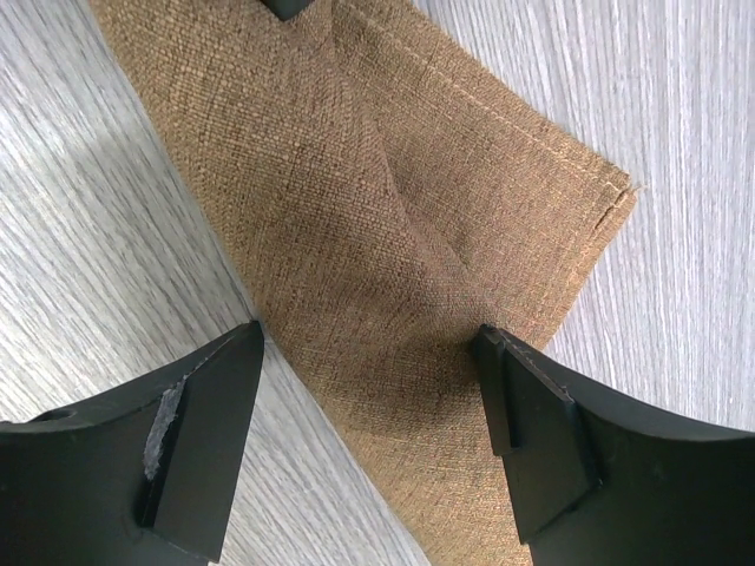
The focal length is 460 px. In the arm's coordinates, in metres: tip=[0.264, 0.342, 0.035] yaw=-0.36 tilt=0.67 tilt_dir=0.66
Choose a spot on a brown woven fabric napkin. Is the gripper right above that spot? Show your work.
Brown woven fabric napkin: pixel (394, 205)
Spot straight below the gripper: (370, 338)
Offset right in the picture ≈ 0.004 m
Offset up in the picture ≈ 0.044 m
Picture right, in the arm's axes = (cos(yaw), sin(yaw)) = (cos(-0.36), sin(-0.36)) = (0.936, -0.352)
Picture up, in the arm's axes = (-sin(yaw), cos(yaw)) = (0.352, 0.936)
Move = offset right × picture right + offset up × picture up = 0.004 × (0.936, -0.352) + 0.044 × (0.352, 0.936) = (0.019, 0.040) m
New position = tip + move = (0.264, 0.342) + (0.019, 0.040) = (0.283, 0.382) m
Length of the move = √(0.019² + 0.040²) = 0.044 m
Lined up (within 0.02 m)? 0.044 ≥ 0.02, so no
